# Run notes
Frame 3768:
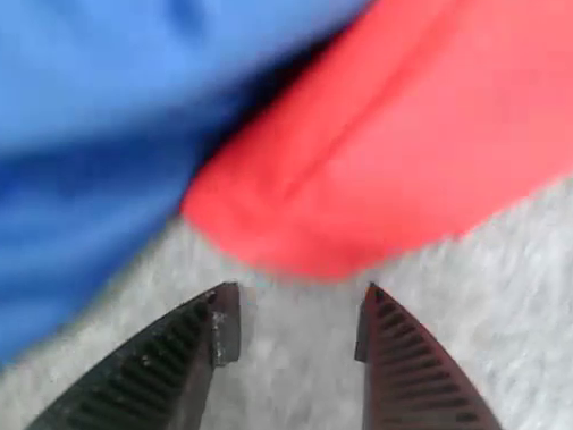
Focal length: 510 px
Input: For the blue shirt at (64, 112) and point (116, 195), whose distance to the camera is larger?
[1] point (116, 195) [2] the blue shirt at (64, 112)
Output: [1] point (116, 195)
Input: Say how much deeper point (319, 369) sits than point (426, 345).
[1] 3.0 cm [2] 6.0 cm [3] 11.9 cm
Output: [1] 3.0 cm
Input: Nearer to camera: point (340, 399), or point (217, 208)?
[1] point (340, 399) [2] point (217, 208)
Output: [2] point (217, 208)
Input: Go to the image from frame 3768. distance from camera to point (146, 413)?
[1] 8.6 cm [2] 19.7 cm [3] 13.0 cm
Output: [1] 8.6 cm
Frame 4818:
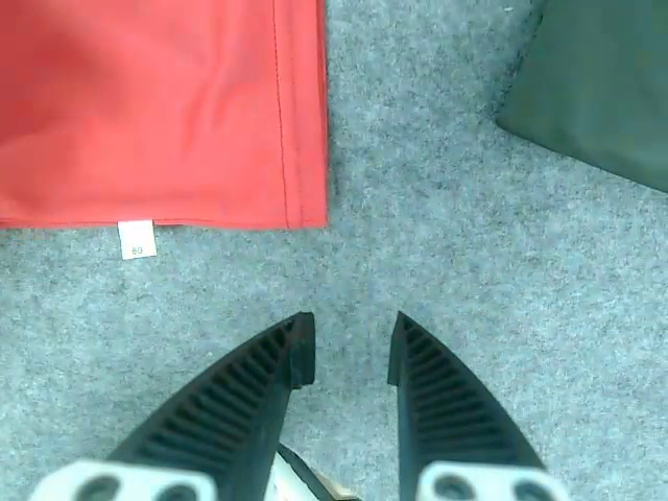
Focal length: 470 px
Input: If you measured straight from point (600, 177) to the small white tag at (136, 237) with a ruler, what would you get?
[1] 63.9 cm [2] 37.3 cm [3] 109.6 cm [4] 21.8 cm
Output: [4] 21.8 cm
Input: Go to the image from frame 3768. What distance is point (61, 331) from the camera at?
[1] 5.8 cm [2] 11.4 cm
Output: [2] 11.4 cm
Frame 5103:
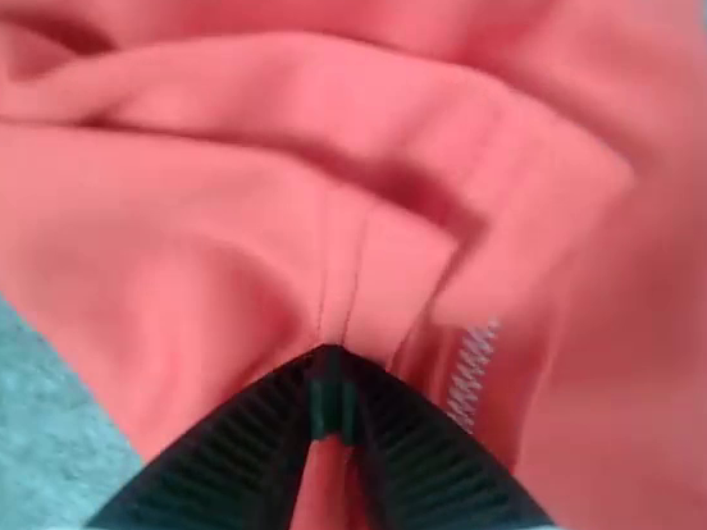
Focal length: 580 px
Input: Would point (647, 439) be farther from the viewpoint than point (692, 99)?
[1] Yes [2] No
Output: [1] Yes
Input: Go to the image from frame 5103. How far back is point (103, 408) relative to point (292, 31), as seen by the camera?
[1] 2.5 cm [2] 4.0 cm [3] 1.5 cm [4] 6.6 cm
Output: [2] 4.0 cm
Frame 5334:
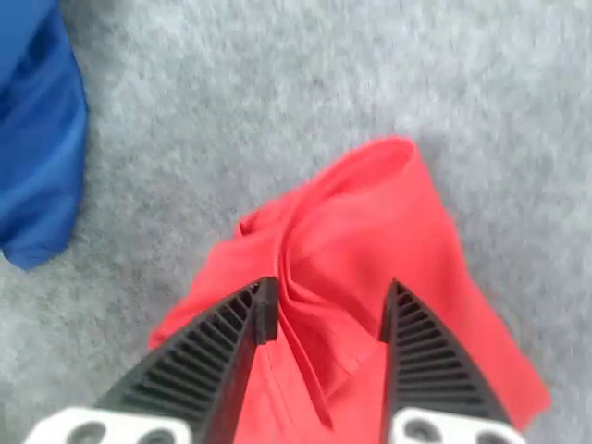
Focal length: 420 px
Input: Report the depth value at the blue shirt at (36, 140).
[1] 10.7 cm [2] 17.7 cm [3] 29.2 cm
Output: [2] 17.7 cm
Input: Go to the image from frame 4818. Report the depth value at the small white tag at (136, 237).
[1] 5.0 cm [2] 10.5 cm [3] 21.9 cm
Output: [3] 21.9 cm
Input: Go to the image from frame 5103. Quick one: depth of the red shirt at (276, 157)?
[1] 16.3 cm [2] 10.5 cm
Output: [2] 10.5 cm
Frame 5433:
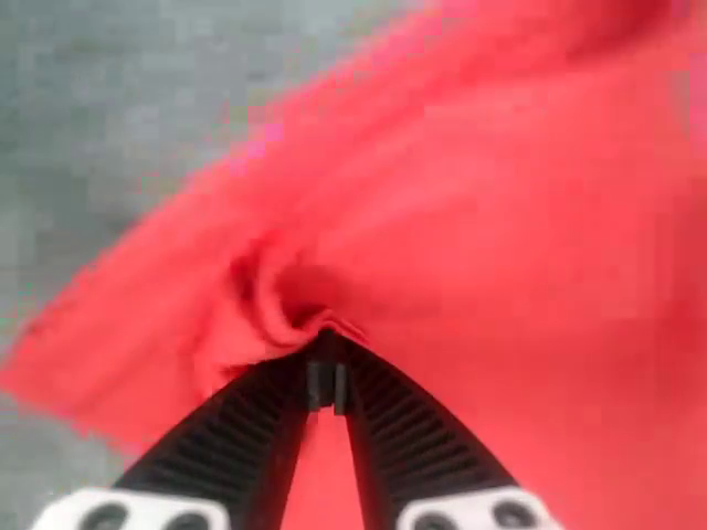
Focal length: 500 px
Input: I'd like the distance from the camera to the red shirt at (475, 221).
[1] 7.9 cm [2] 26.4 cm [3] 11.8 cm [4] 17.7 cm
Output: [3] 11.8 cm
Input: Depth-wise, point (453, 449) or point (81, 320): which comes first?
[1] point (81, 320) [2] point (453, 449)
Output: [2] point (453, 449)
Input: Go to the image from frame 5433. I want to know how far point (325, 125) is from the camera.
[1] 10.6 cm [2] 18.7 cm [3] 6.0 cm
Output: [1] 10.6 cm
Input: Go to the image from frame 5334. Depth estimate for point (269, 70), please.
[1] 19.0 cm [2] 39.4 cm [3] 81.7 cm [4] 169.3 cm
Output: [1] 19.0 cm
